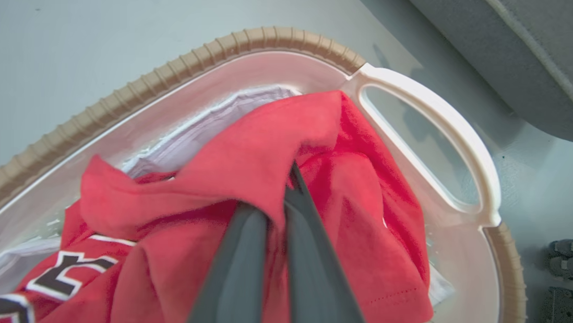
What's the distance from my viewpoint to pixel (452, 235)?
About 0.167 meters.
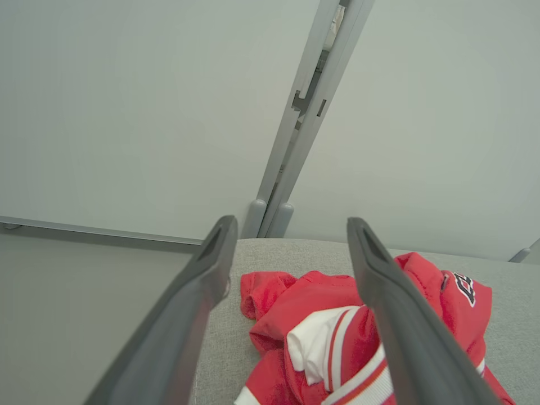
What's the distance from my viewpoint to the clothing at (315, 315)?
About 0.214 meters.
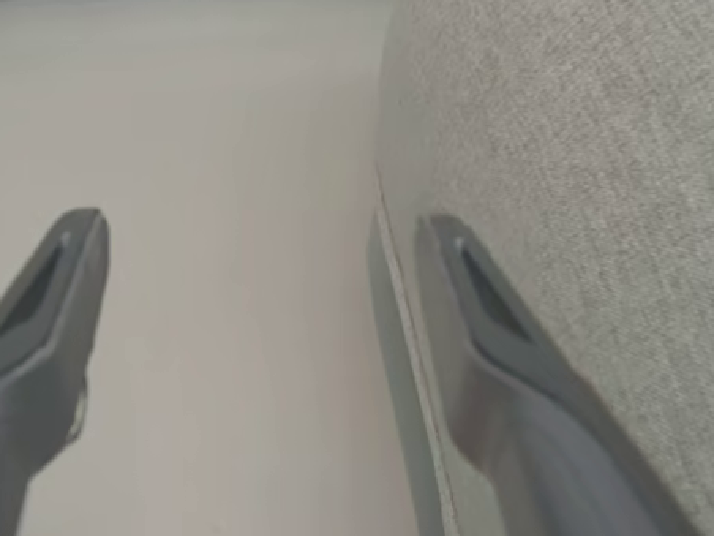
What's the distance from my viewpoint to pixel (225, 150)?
About 0.539 meters.
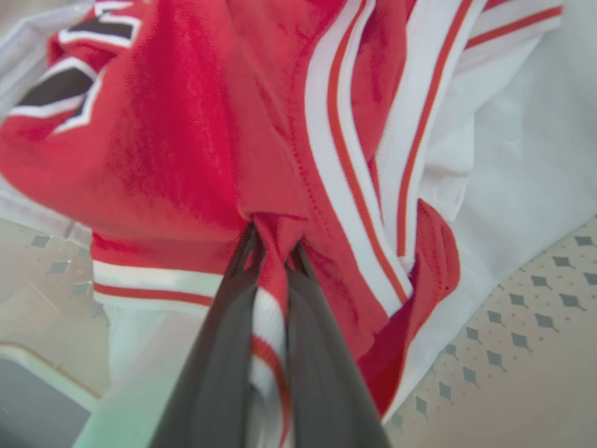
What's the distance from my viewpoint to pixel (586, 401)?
About 0.106 meters.
